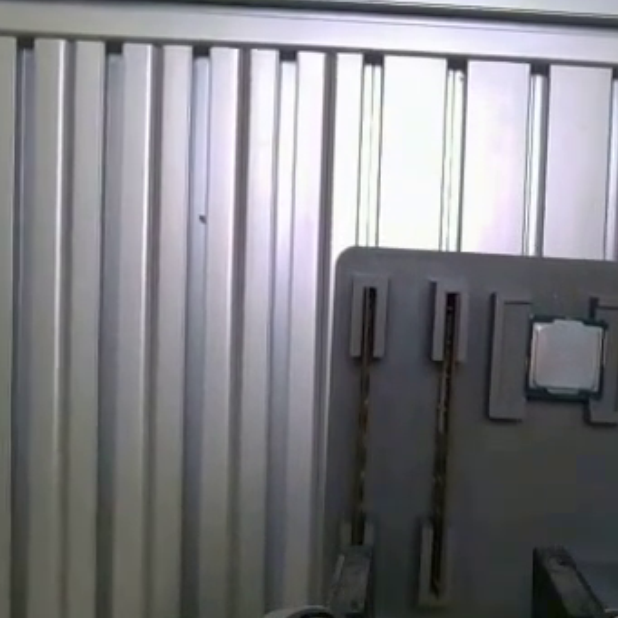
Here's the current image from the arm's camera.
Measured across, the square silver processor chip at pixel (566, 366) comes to 3.3 cm.
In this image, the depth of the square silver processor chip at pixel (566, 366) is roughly 32.3 cm.
